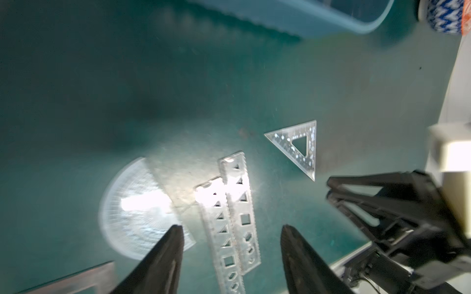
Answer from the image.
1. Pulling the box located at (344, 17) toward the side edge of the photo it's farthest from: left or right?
left
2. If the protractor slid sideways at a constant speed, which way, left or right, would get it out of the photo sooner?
left
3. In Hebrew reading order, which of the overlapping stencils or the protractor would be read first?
the overlapping stencils
